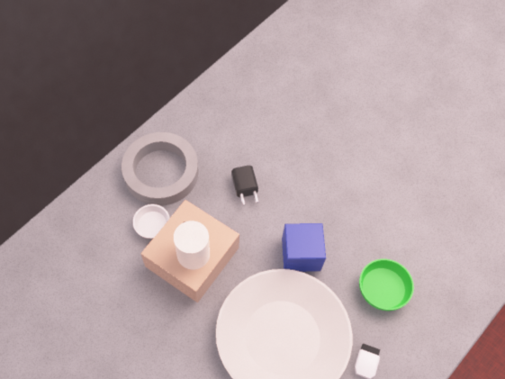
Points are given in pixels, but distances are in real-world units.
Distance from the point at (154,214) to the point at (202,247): 151 mm
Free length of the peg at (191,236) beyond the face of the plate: 55 mm
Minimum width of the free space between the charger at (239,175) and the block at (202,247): 52 mm
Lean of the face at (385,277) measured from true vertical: 90°
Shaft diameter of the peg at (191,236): 42 mm
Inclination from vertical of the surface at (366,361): 90°
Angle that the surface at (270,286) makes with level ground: 33°
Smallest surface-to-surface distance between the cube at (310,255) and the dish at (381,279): 49 mm
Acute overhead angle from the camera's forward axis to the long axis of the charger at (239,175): 18°
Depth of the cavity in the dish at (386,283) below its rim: 16 mm
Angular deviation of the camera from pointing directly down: 28°
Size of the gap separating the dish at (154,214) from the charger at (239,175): 99 mm
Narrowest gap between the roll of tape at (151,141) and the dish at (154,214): 6 mm
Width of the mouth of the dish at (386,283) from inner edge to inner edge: 65 mm
